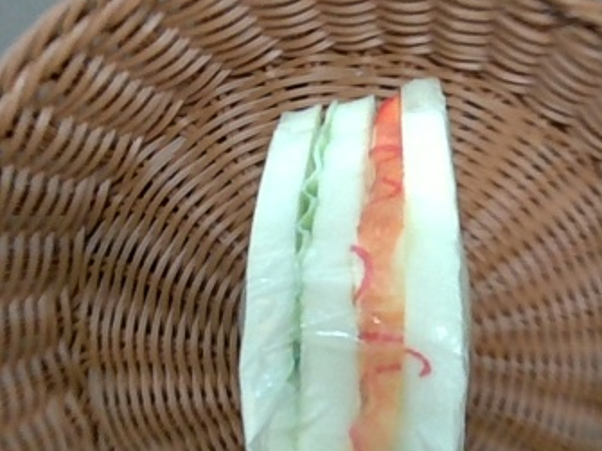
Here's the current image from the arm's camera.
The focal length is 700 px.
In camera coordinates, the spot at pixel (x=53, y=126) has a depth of 242 millimetres.
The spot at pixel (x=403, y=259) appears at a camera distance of 147 millimetres.
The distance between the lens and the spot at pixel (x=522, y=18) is 216 millimetres.
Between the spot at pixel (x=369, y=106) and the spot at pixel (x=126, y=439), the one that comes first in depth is the spot at pixel (x=369, y=106).
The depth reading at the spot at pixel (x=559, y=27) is 212 millimetres.
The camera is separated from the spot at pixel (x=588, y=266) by 245 millimetres.
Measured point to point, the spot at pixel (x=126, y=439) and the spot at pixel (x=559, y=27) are 216 millimetres apart.
